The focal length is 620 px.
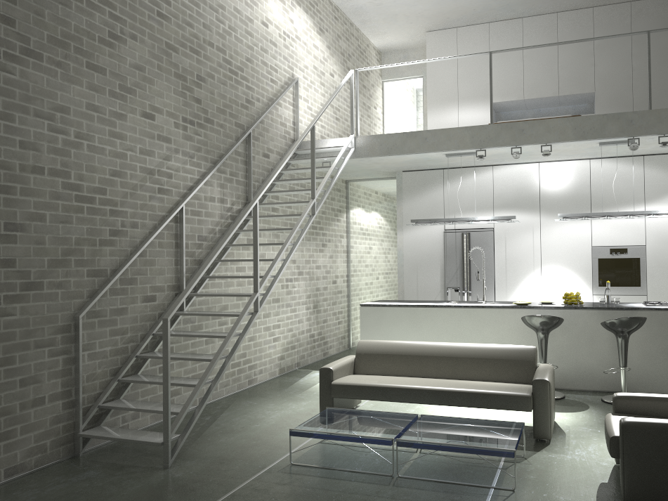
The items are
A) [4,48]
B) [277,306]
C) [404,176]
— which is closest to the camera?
[4,48]

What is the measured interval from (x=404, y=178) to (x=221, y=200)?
12.4 feet

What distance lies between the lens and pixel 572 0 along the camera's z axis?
10740 mm

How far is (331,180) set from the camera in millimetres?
8019

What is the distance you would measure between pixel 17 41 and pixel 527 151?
6257 mm

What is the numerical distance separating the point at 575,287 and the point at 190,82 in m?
6.07

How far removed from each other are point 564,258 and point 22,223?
728cm

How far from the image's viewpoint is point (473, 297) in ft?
31.4

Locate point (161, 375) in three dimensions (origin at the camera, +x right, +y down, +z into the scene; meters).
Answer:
(-1.69, 1.22, 6.07)

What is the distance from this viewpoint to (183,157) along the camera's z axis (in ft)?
21.3

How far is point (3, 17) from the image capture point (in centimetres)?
446

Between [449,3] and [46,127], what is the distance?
8.04 m

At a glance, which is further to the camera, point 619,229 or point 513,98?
point 513,98

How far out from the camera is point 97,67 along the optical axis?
17.5 feet

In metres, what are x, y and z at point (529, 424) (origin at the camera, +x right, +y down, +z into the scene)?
(1.82, 1.62, 5.80)

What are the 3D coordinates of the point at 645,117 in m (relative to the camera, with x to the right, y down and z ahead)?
(3.71, -1.58, 7.42)

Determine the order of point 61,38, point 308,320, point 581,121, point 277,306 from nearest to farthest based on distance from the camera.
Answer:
point 61,38 → point 581,121 → point 277,306 → point 308,320

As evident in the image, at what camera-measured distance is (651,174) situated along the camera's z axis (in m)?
8.74

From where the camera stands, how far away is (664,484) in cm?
372

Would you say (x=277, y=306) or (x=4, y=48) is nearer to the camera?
(x=4, y=48)

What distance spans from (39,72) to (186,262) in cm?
240

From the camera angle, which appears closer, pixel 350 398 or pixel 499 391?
pixel 499 391

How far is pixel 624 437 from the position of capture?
150 inches
